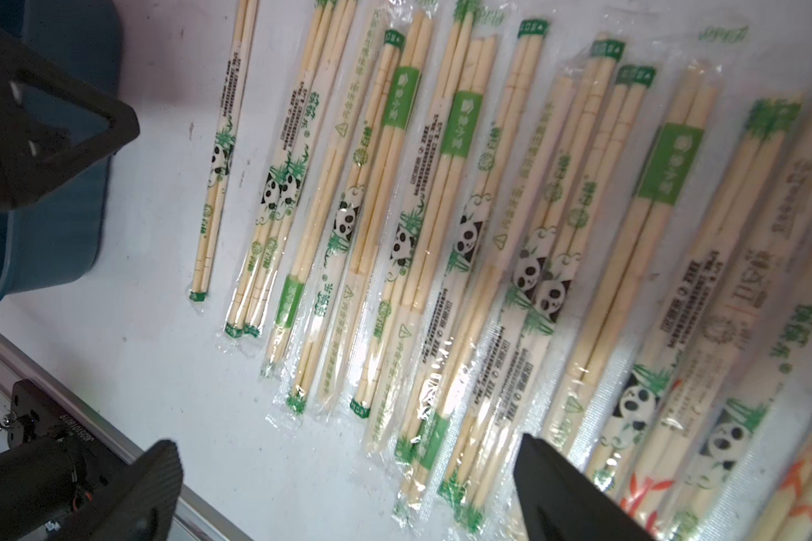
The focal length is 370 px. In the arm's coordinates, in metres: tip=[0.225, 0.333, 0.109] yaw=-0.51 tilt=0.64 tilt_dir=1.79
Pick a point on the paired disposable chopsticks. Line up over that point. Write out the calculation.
Paired disposable chopsticks: pixel (443, 205)
Where the gripper would land: (445, 361)
Error right in the image ≈ -0.002 m
Error up in the image ≈ 0.071 m
Image right, in the arm's axes = (cos(yaw), sin(yaw)) = (cos(-0.51), sin(-0.51)) = (0.873, -0.488)
Image up, in the arm's axes = (-sin(yaw), cos(yaw)) = (0.488, 0.873)
Move = error right · image right + error up · image up = -0.002 · (0.873, -0.488) + 0.071 · (0.488, 0.873) = (0.033, 0.063) m
New position = tip + move = (0.225, 0.333) + (0.033, 0.063) = (0.258, 0.396) m
Length of the move = √(0.033² + 0.063²) = 0.071 m
Lined up to begin with (within 0.02 m)? 0.071 ≥ 0.02, so no
